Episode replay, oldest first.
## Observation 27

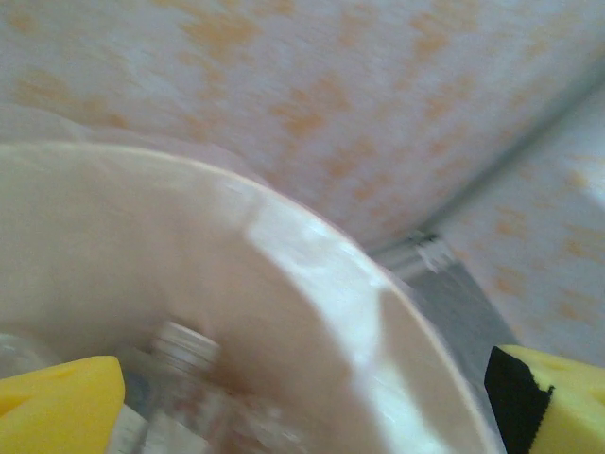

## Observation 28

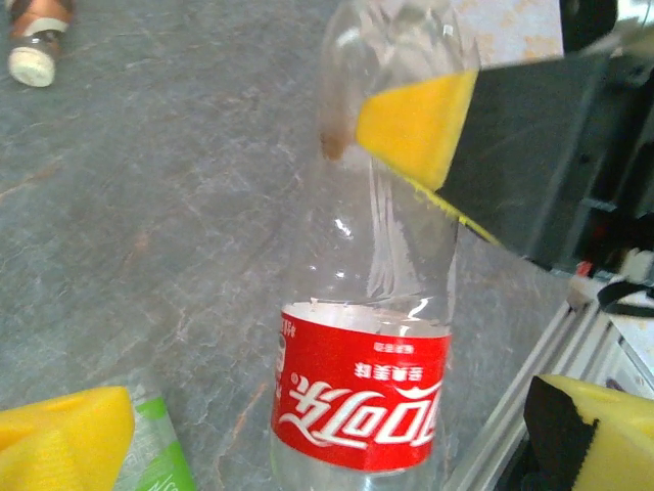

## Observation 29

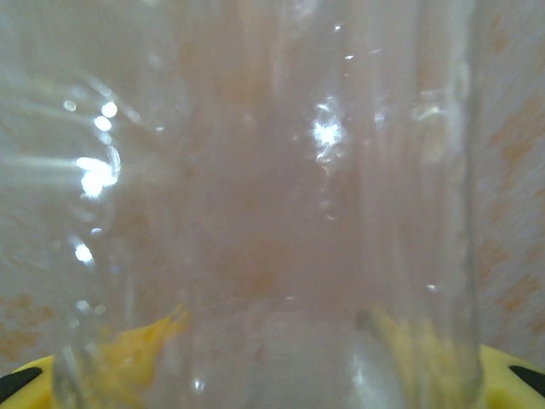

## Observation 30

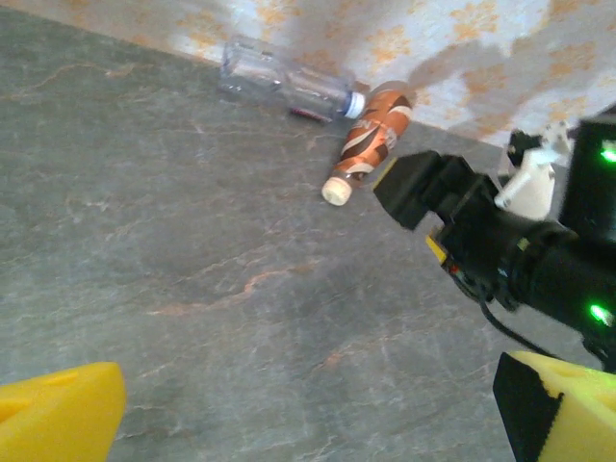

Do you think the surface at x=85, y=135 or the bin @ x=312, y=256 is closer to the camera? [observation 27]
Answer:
The surface at x=85, y=135
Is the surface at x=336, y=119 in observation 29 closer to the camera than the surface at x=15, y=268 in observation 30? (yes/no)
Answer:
Yes
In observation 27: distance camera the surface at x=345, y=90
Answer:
232 mm
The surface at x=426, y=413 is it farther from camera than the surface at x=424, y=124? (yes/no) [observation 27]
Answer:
No
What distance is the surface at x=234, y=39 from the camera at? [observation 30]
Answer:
448 mm
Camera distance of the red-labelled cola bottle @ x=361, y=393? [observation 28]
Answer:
132 mm
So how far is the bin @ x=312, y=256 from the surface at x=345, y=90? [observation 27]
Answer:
117 mm
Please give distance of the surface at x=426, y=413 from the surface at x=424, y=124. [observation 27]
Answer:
253 mm
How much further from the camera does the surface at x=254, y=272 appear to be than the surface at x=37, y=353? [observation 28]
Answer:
111 mm
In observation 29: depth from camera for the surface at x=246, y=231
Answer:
117 mm
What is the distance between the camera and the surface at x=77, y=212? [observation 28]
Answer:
343 mm
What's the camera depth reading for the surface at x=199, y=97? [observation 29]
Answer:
115 mm
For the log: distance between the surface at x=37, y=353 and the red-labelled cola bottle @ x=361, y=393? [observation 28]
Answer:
272 mm
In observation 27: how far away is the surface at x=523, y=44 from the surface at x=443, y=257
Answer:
393 mm
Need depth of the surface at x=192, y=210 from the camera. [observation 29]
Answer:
115 mm
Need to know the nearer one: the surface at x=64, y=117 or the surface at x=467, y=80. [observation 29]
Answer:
The surface at x=64, y=117
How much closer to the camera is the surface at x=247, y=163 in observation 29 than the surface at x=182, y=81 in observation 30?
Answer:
337 mm
